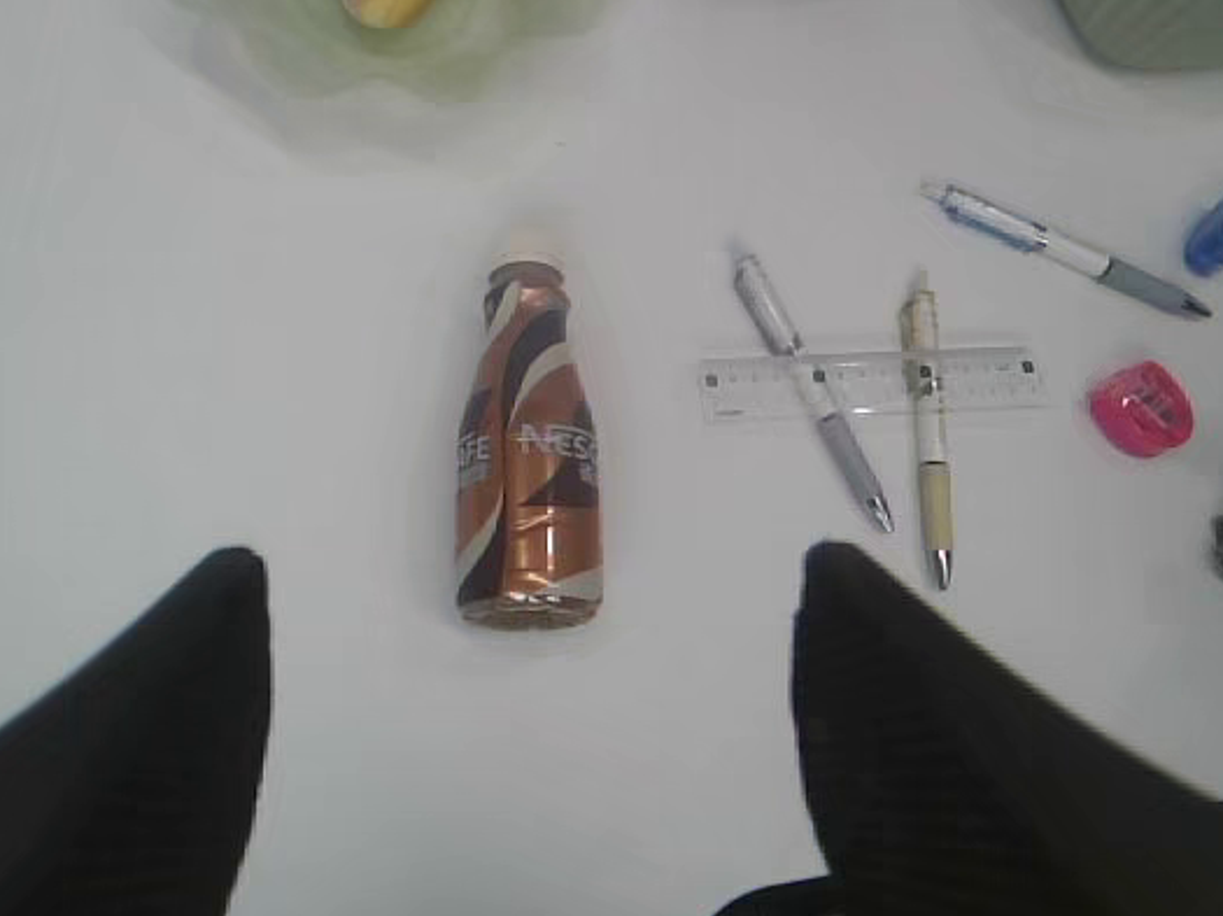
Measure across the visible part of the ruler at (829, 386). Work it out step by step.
Actual size ≈ 16.3 cm
Endpoints: (702, 390), (1042, 380)
Size in the image = √((1042 - 702)² + (390 - 380)²) = 340 px
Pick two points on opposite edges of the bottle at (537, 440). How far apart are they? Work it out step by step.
Actual size ≈ 5.3 cm
Endpoints: (460, 440), (595, 440)
Size in the image = 595 - 460 = 135 px
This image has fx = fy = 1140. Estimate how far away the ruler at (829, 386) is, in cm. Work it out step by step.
Depth = focal length × actual size / size in the image = 1140 × 16.3 / 340 = 54.7 cm
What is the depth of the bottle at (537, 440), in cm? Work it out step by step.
Depth = focal length × actual size / size in the image = 1140 × 5.3 / 135 = 44.8 cm
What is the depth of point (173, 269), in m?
0.508
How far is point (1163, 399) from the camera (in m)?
0.518
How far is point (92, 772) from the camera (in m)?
0.077
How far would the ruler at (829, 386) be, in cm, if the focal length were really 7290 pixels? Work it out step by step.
Depth = focal length × actual size / size in the image = 7290 × 16.3 / 340 = 349.5 cm
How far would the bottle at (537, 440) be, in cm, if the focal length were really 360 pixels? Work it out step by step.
Depth = focal length × actual size / size in the image = 360 × 5.3 / 135 = 14.1 cm
